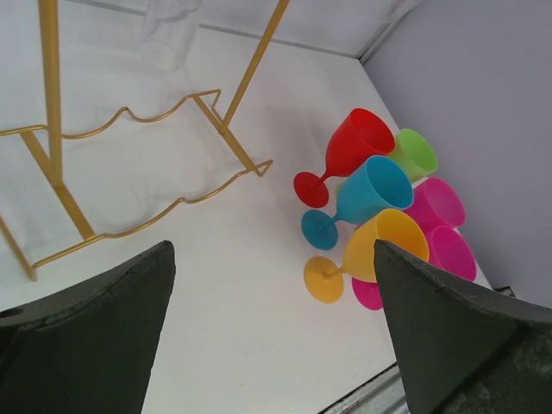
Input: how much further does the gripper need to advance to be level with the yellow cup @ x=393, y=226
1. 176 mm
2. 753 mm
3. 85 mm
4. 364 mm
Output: 1. 176 mm
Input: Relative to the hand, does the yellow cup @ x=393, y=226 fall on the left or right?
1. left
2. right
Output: 2. right
